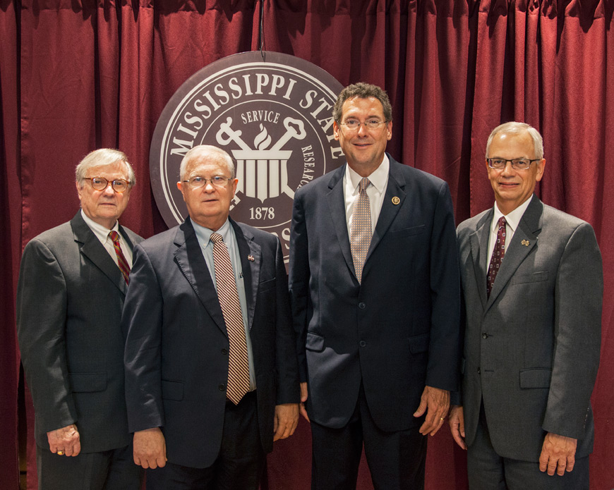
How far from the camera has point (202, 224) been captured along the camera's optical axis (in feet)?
6.23

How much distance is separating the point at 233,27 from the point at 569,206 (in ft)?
6.40

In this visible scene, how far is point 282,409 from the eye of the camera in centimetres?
193

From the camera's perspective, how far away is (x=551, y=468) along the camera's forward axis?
1734 mm

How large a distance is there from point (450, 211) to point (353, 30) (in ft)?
4.12

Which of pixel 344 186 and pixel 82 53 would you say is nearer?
pixel 344 186

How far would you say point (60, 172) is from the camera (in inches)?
102

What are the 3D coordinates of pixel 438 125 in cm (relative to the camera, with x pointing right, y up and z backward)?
(68, 62, -268)

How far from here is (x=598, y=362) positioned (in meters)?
1.77

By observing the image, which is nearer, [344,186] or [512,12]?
[344,186]

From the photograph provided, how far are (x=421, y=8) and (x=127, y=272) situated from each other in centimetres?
194

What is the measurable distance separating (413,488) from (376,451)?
20 cm

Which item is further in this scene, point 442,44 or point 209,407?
point 442,44

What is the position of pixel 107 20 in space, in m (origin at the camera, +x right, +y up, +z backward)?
(-0.99, 1.12, -2.58)

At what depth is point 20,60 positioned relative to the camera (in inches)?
102

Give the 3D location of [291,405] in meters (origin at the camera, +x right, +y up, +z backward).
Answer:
(-0.06, -0.60, -1.93)

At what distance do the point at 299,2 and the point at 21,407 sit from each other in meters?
2.53

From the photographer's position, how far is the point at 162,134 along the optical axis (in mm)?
2572

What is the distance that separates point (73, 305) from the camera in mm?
1864

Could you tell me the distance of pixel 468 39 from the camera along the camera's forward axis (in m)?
2.63

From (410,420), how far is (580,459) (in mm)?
592
